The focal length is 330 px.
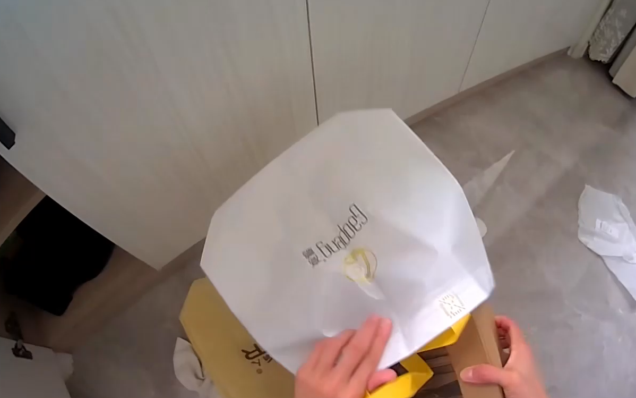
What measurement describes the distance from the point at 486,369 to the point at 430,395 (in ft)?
0.288

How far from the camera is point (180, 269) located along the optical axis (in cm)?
67.2

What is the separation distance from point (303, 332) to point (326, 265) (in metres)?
0.080

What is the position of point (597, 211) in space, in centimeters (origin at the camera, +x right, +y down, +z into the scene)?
(74.0, 0.6, 63.6)

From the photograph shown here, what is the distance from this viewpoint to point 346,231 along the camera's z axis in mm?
372

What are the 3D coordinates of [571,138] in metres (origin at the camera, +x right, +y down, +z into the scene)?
(0.746, -0.212, 0.755)

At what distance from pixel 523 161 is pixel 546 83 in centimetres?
42.3

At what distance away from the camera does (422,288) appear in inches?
11.30

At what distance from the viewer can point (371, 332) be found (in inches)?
11.77

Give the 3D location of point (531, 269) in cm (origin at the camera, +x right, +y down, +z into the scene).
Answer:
(46.5, 14.4, 59.1)

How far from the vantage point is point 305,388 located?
28.4 cm

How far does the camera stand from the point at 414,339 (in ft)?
0.906

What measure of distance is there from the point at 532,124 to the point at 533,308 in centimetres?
54.1

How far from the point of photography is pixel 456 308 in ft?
0.878

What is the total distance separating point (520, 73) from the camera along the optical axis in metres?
0.896

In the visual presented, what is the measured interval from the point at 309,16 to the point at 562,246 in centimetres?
71.4

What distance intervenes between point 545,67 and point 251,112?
3.583ft

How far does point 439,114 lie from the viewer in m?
0.830
